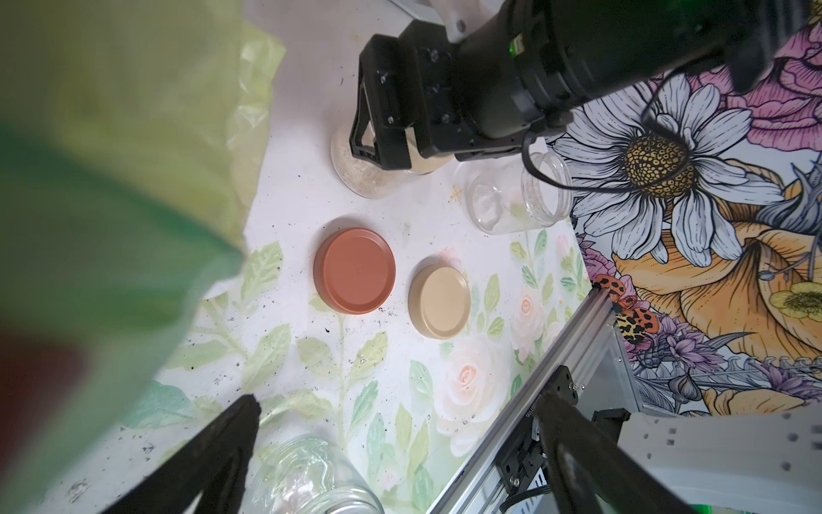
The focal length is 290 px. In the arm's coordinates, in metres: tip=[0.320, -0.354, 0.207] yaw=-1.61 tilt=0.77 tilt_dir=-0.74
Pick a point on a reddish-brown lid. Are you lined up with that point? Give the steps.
Reddish-brown lid: at (354, 270)
Spot straight below the gripper: (288, 326)
Error right in the image ≈ 0.057 m
Error up in the image ≈ 0.047 m
Image right, in the arm's axes = (cos(yaw), sin(yaw)) = (cos(-1.61), sin(-1.61)) = (-0.039, -0.999)
Image up, in the arm's axes = (-sin(yaw), cos(yaw)) = (0.999, -0.039)
Move = error right · image right + error up · image up = 0.057 · (-0.039, -0.999) + 0.047 · (0.999, -0.039) = (0.045, -0.059) m
Goal = tip + move = (0.320, -0.354) + (0.045, -0.059) = (0.365, -0.413) m
Distance to move = √(0.045² + (-0.059)²) = 0.074 m
Lined up (within 0.02 m)? 0.074 ≥ 0.02, so no
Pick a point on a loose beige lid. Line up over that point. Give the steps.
Loose beige lid: at (440, 302)
Spot straight below the gripper: (288, 326)
Error right in the image ≈ 0.166 m
Error up in the image ≈ 0.013 m
Image right, in the arm's axes = (cos(yaw), sin(yaw)) = (cos(-1.61), sin(-1.61)) = (-0.039, -0.999)
Image up, in the arm's axes = (-sin(yaw), cos(yaw)) = (0.999, -0.039)
Move = error right · image right + error up · image up = 0.166 · (-0.039, -0.999) + 0.013 · (0.999, -0.039) = (0.007, -0.166) m
Goal = tip + move = (0.320, -0.354) + (0.007, -0.166) = (0.327, -0.520) m
Distance to move = √(0.007² + (-0.166)²) = 0.166 m
Lined up before moving (within 0.02 m)? 0.166 ≥ 0.02, so no
